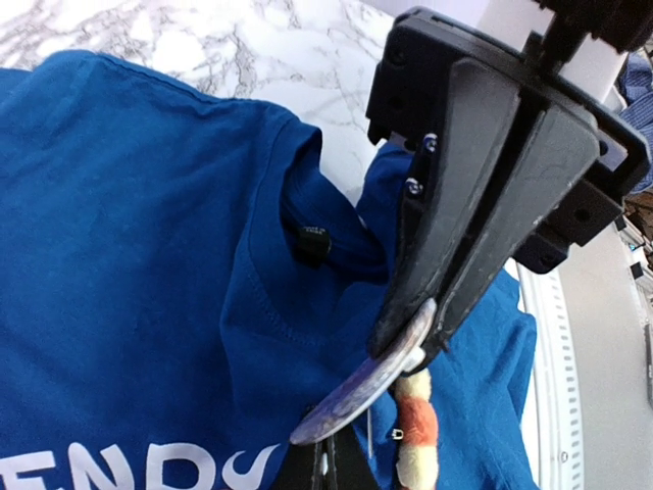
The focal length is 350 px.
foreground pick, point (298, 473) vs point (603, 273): point (298, 473)
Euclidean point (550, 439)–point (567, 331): 122mm
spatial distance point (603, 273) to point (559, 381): 269mm
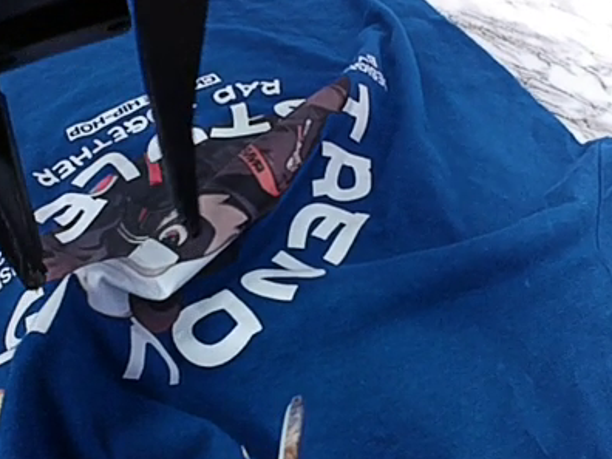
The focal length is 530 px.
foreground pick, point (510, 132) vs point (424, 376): point (424, 376)
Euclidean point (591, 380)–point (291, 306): 110mm
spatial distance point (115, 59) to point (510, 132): 248mm
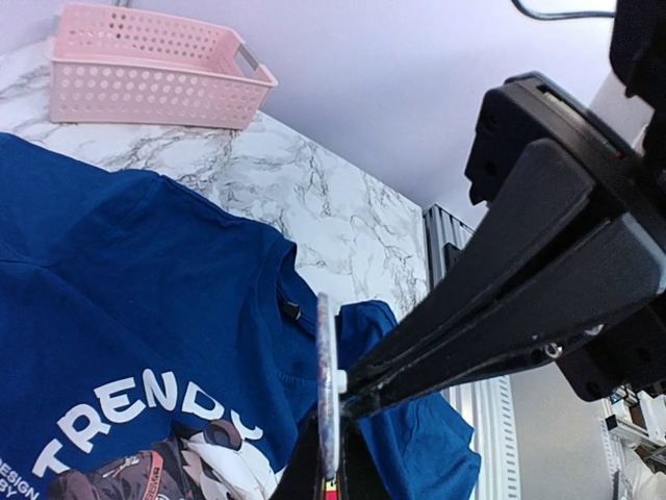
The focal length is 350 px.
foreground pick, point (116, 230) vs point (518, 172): point (518, 172)
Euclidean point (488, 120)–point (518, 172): 30mm
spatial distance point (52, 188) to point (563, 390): 783mm
